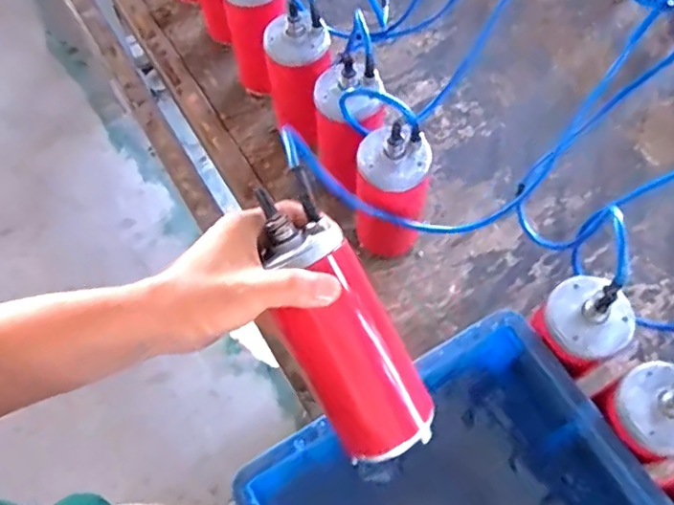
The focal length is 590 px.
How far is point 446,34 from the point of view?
0.877 meters

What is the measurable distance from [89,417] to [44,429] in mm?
91

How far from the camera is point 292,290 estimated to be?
37.4 cm

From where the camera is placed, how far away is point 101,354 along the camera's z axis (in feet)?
1.291

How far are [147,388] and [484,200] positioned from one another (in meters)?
0.961

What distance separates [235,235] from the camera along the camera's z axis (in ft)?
1.351

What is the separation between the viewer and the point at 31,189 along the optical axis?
1.740m

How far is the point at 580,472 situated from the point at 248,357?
104.2cm

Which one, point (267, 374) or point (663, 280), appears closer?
point (663, 280)

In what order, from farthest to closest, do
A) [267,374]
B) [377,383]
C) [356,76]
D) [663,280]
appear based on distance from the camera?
[267,374]
[663,280]
[356,76]
[377,383]

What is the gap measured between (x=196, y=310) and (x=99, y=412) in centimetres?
107.4

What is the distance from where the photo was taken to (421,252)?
2.388ft

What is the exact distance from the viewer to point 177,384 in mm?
1398

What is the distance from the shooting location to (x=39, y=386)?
39.2 cm

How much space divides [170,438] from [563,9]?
1193mm

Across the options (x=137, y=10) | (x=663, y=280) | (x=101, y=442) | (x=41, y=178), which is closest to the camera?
(x=663, y=280)

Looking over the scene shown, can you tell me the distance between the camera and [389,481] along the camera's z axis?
599mm

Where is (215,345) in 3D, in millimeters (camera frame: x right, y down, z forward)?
(-298, 230, 1444)

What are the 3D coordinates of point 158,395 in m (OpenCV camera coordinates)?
(-0.419, 0.336, 1.376)

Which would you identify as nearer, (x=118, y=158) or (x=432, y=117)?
(x=432, y=117)

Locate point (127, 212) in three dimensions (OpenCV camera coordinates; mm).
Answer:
(-632, -120, 1771)

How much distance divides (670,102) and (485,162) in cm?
27.6

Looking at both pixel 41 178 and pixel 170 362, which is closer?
pixel 170 362
